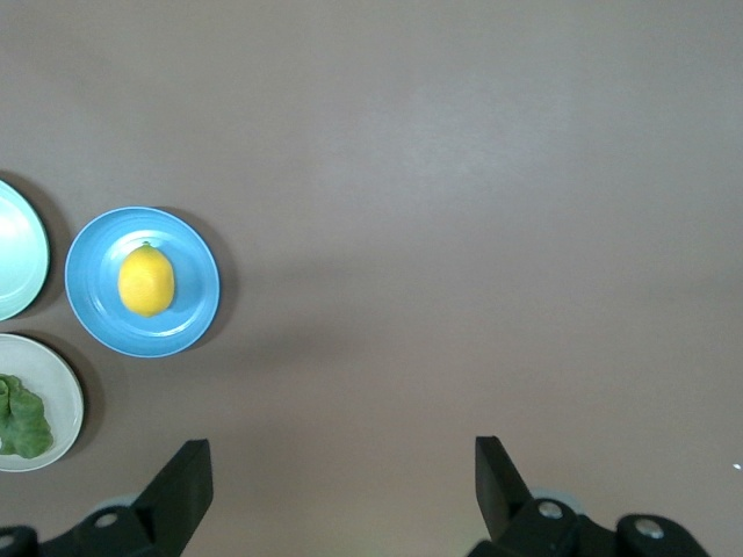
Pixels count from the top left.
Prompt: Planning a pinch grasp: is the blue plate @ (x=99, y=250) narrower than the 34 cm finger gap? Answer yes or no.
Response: yes

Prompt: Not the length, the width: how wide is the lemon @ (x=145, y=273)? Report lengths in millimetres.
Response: 73 mm

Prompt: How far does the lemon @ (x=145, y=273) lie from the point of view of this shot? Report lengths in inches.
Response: 20.9 in

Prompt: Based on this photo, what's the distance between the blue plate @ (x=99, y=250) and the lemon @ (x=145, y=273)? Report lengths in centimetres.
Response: 9.8 cm

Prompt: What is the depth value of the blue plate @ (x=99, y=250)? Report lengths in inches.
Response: 22.6 in

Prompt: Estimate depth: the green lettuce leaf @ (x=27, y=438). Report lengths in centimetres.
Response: 61.5 cm

